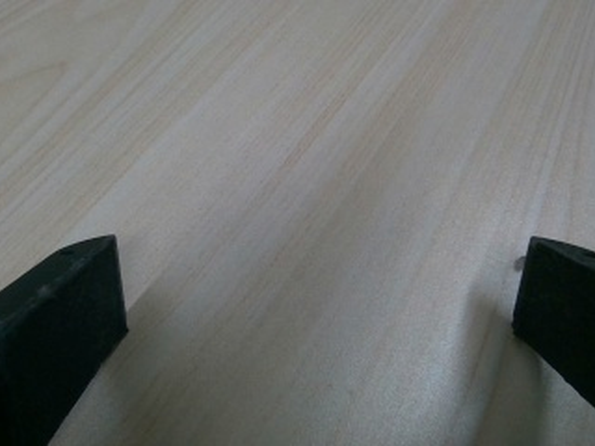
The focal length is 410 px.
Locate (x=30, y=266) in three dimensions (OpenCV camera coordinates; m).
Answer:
(-0.069, 0.011, 0.101)

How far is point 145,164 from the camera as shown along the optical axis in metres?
0.12

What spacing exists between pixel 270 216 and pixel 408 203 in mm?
38

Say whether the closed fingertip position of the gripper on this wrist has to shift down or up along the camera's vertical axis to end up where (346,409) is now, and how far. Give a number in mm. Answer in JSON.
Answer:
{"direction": "down", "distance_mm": 34}

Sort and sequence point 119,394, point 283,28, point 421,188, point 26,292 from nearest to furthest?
point 26,292
point 119,394
point 421,188
point 283,28

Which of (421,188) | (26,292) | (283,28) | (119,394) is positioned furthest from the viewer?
(283,28)

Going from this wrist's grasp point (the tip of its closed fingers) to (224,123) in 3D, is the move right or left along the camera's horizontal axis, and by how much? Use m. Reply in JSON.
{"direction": "left", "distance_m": 0.028}

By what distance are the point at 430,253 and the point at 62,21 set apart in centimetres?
15.0

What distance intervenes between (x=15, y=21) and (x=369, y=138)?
135mm

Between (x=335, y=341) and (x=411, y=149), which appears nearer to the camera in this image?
(x=335, y=341)

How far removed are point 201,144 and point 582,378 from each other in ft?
0.35

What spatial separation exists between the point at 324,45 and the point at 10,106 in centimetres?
10.5

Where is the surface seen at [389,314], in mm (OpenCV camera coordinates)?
(22, 22, 99)

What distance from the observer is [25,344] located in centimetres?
5.6

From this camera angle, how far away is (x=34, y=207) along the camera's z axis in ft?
0.36

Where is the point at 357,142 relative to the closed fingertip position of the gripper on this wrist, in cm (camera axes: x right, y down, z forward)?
(1.3, -3.2, 0.8)

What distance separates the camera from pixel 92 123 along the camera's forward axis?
0.402 ft

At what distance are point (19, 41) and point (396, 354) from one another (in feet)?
0.52

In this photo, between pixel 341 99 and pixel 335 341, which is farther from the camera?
pixel 341 99

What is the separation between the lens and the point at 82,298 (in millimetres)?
70

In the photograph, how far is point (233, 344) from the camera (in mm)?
95

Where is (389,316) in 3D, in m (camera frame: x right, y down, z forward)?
(0.022, 0.023, 0.099)

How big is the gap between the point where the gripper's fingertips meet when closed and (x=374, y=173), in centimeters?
2.8

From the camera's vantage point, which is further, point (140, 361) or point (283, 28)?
point (283, 28)

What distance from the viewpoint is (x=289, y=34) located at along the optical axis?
0.14m

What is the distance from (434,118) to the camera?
0.13 meters

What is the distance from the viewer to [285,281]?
0.10 m
